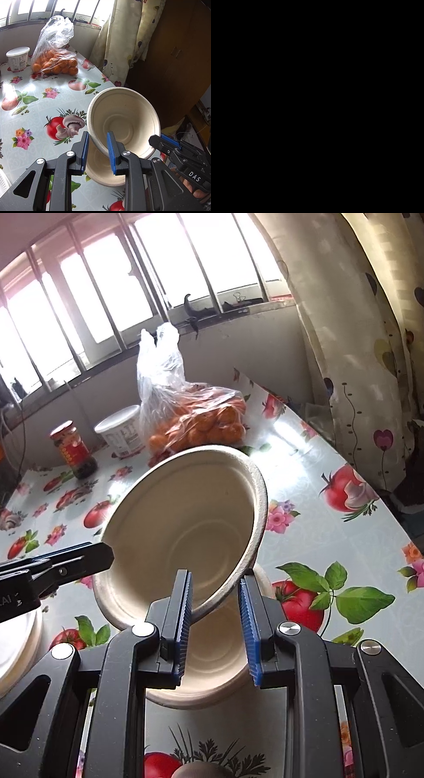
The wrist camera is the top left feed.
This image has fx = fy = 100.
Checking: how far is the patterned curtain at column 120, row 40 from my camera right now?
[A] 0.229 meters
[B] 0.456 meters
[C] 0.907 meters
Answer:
[B] 0.456 meters
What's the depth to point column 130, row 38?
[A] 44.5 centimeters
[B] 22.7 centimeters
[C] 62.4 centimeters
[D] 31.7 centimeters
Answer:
[A] 44.5 centimeters
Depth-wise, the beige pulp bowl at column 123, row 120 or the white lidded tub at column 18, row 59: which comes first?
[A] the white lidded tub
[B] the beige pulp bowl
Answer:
[B] the beige pulp bowl
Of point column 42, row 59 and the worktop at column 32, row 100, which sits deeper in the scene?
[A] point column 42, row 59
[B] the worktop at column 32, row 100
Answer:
[A] point column 42, row 59
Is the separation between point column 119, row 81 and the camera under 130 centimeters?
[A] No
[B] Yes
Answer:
[B] Yes
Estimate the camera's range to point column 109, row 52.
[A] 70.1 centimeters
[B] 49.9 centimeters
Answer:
[B] 49.9 centimeters
